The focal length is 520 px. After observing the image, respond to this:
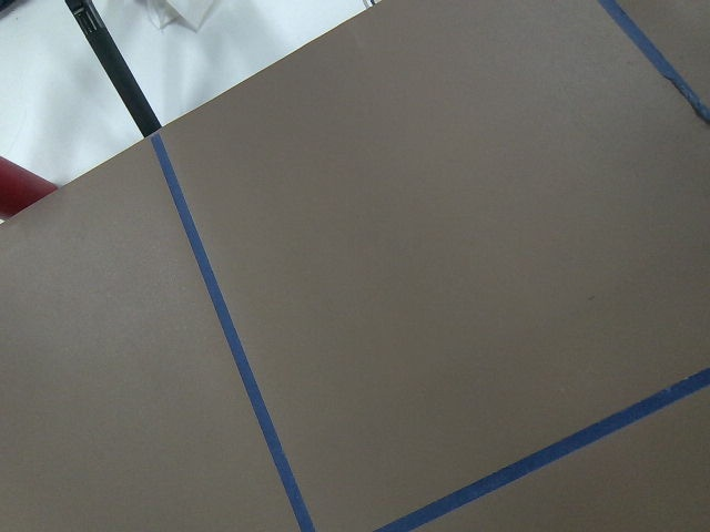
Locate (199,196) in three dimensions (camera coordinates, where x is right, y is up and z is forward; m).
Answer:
(-0.143, 0.066, 0.473)

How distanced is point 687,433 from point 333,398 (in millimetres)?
244

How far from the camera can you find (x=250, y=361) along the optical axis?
423 millimetres

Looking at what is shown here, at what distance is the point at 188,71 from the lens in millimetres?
632

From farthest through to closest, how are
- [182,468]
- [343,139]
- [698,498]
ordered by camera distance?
[343,139]
[182,468]
[698,498]

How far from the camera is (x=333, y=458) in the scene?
1.276 ft

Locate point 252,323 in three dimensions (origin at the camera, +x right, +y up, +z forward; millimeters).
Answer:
(-86, -45, 431)

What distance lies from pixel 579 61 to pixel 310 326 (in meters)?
0.308

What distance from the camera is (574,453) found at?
35.2 cm

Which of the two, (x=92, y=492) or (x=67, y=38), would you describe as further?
(x=67, y=38)

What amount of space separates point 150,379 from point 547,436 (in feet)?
1.048

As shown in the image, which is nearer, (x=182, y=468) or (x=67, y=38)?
(x=182, y=468)

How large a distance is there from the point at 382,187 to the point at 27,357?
36.0 cm

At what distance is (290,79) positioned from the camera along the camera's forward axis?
481 millimetres

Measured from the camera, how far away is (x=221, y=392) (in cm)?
42.2

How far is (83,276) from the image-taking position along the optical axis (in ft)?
1.578

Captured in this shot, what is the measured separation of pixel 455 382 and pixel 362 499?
10.9 cm

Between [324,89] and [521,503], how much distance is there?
1.224ft

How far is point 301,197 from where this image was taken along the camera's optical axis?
448mm

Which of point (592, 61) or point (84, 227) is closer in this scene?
point (592, 61)

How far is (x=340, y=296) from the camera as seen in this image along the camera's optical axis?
41.9 cm

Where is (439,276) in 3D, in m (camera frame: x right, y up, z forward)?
(0.066, -0.006, 0.404)

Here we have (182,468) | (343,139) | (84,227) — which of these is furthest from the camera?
(84,227)
